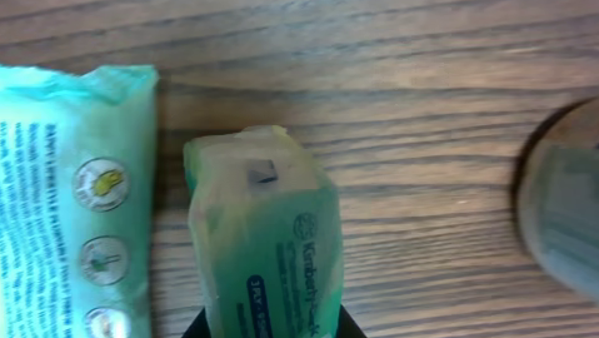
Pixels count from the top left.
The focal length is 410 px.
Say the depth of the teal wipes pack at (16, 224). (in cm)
About 9.4 cm from the camera.
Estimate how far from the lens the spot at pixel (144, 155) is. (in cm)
Depth: 10.3 cm.
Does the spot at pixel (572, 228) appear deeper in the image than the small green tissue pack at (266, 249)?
yes
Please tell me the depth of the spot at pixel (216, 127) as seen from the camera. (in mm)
The depth is 122 mm.
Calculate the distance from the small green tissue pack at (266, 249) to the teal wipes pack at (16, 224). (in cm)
The distance is about 6.7 cm.
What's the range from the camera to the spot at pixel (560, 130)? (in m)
Around 0.127 m.
